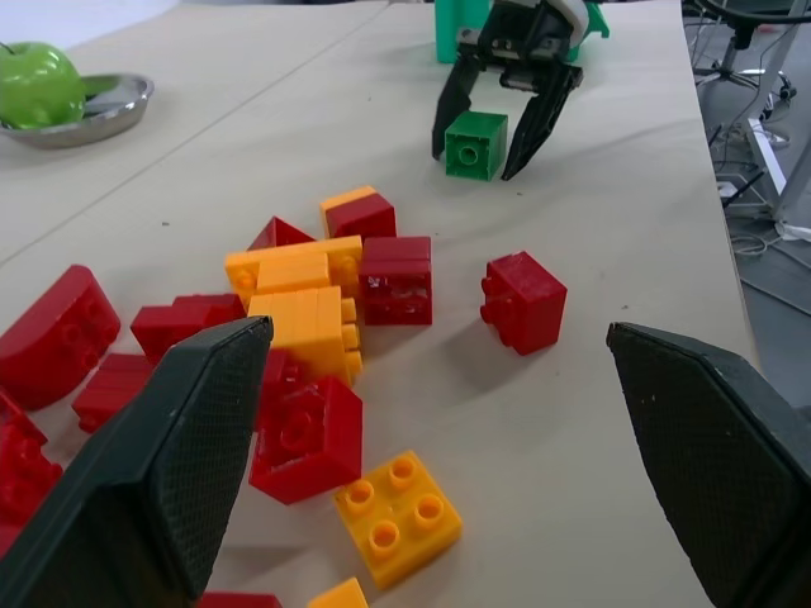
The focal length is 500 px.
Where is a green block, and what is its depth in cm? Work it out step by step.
Location: (477, 133)
Opposite edges: (474, 177), (477, 111)
Size in pixels = √((477 − 474)² + (177 − 111)²) = 66 px
Real size ≈ 4.6 cm
Depth = focal length × real size / size in pixels = 500 × 4.6 / 66 = 34.8 cm
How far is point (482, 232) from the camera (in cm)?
28.4
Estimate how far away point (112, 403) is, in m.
0.189
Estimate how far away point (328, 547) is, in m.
0.153
